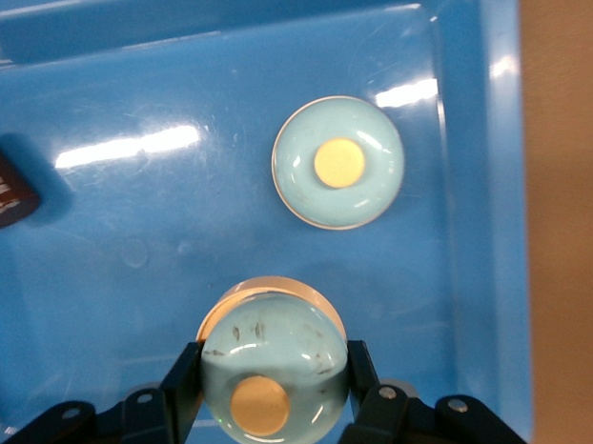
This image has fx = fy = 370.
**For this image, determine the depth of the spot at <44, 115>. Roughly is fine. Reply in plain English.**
The spot at <44, 115> sits 200 millimetres from the camera.

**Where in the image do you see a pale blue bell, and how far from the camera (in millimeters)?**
<269, 369>, 121 millimetres

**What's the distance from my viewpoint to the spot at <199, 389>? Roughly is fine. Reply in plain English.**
Looking through the camera, the spot at <199, 389> is about 145 millimetres away.

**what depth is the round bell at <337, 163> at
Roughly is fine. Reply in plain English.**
The distance between the lens and the round bell at <337, 163> is 146 millimetres.

